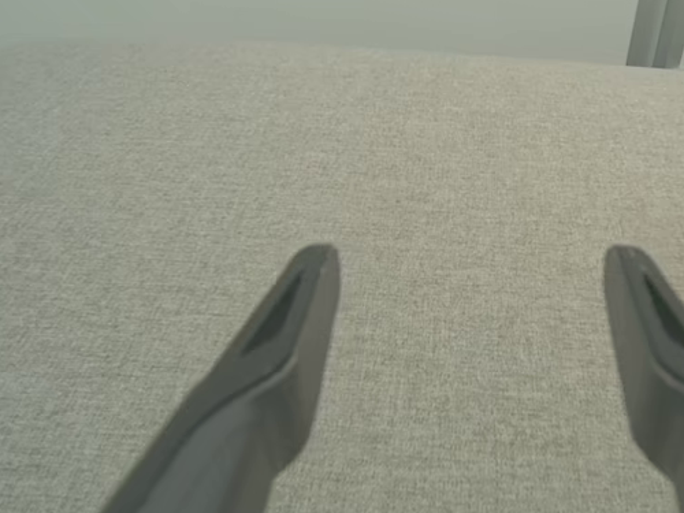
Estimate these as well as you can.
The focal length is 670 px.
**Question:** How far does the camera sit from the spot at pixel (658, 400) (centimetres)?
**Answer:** 7.9cm

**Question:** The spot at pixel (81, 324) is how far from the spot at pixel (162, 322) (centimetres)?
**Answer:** 2.9cm

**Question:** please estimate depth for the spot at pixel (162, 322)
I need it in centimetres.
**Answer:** 25.9cm

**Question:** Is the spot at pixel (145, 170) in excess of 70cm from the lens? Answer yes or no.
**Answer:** no

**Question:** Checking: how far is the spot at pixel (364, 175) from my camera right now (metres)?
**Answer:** 0.323m

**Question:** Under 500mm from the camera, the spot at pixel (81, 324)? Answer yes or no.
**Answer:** yes

